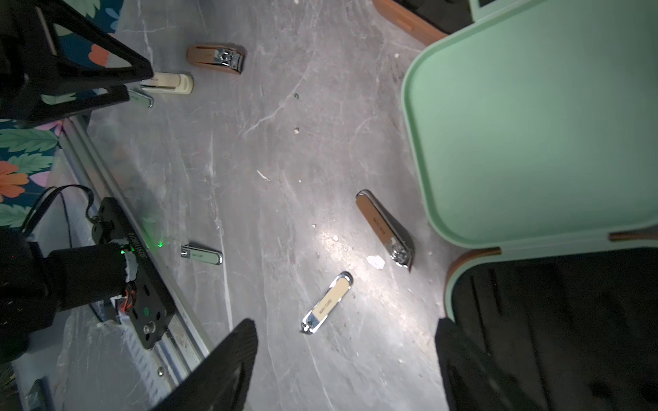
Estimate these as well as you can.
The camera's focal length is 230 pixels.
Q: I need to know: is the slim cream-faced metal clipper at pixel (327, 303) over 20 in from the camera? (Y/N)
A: N
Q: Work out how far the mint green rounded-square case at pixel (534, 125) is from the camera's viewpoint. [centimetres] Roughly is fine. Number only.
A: 13
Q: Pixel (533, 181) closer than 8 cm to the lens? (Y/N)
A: N
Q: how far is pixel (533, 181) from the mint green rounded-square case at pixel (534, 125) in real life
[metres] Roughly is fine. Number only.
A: 0.03
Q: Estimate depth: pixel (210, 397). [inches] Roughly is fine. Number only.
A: 3
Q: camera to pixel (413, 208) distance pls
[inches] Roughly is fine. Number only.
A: 6
